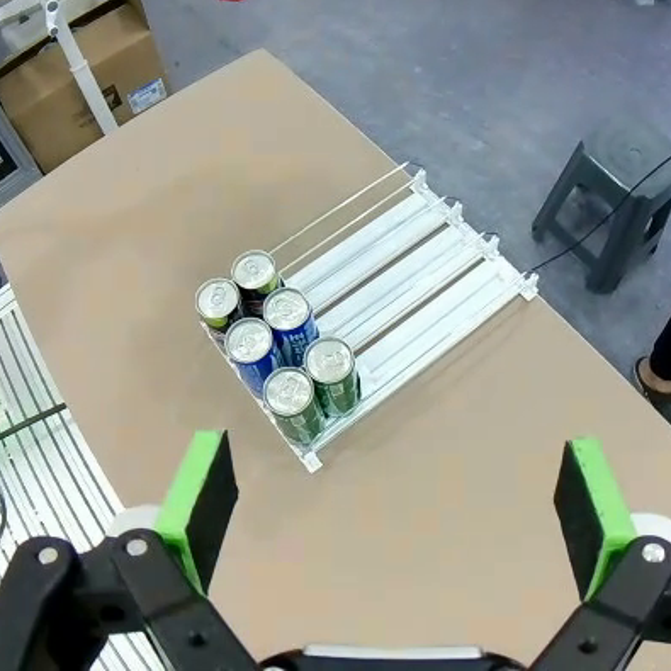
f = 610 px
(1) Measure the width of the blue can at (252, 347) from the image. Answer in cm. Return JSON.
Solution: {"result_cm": 4.7}
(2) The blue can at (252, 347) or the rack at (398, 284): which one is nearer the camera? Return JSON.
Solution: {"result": "blue can"}
